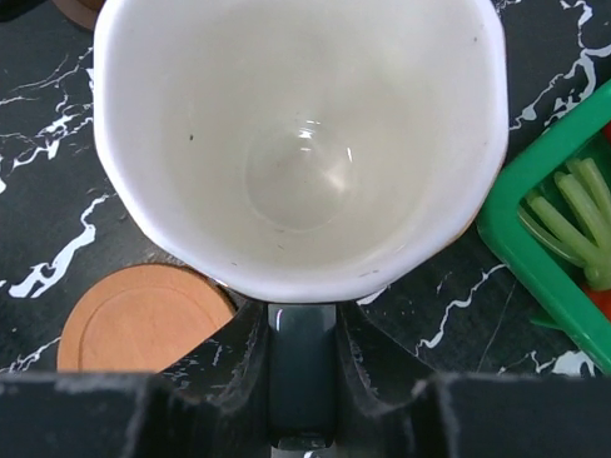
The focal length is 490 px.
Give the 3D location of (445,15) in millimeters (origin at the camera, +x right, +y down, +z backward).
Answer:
(30, -46, -106)

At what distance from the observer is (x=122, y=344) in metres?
0.230

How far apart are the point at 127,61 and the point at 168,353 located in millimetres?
162

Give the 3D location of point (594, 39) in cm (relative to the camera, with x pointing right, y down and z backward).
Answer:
(14.3, -9.4, -24.0)

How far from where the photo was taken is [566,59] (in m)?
0.240

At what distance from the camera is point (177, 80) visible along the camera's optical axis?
11.6cm

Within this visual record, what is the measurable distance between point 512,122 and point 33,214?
0.241 meters

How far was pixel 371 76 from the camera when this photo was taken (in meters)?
0.138

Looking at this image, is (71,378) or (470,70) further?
(470,70)

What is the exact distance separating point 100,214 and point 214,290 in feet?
0.228

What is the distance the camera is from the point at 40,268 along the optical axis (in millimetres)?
240

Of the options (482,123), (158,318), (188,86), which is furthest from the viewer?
(158,318)

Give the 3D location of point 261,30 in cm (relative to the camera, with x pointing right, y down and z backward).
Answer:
(-1.2, -5.3, -13.0)

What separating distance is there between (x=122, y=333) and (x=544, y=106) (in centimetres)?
23.1

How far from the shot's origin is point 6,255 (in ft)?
0.792

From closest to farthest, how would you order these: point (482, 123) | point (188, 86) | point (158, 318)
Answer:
1. point (482, 123)
2. point (188, 86)
3. point (158, 318)

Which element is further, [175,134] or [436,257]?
[436,257]

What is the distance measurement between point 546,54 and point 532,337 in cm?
13.9

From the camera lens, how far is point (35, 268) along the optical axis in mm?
240

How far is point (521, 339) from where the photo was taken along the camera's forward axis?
230 millimetres

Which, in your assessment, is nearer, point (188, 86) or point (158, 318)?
point (188, 86)

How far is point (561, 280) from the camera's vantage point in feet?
0.563
